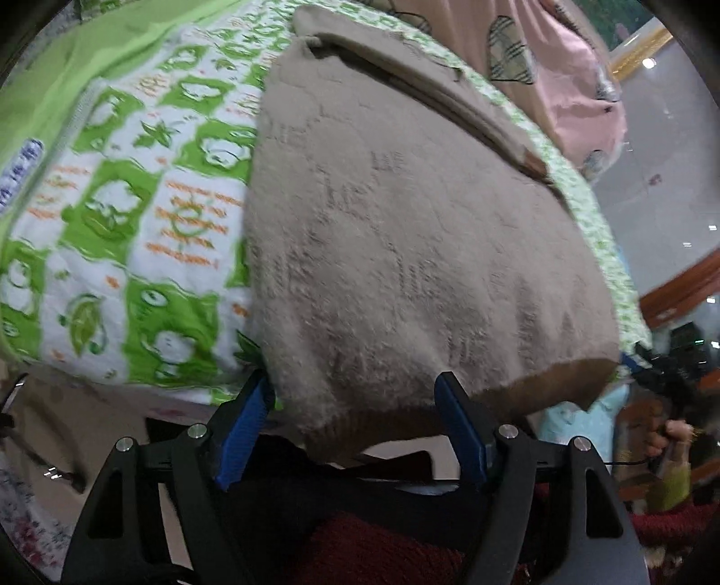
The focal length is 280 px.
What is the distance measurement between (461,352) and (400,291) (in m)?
0.048

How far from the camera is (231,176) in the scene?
102mm

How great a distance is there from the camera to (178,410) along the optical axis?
9.1cm

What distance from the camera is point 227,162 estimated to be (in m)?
0.103

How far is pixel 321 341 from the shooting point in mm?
103

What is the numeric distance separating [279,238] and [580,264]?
38.7 centimetres

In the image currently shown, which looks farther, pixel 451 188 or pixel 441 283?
pixel 451 188

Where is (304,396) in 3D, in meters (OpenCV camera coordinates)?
(-0.019, 0.035, 0.099)

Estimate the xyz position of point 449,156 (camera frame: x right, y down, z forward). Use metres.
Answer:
(0.081, -0.124, 0.203)

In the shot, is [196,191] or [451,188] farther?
[451,188]

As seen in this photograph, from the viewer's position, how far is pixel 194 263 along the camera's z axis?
83mm

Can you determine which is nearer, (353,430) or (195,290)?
(195,290)

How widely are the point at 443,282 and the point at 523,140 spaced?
19.69 inches

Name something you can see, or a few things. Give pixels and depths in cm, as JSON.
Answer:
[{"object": "green-and-white patterned bedspread", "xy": [135, 234], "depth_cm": 7.4}, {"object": "beige fleece garment", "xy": [405, 252], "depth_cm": 13.0}]

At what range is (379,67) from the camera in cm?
21.5

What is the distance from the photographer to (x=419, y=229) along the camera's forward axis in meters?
0.140

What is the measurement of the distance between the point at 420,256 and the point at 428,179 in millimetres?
68

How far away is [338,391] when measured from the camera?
107 millimetres
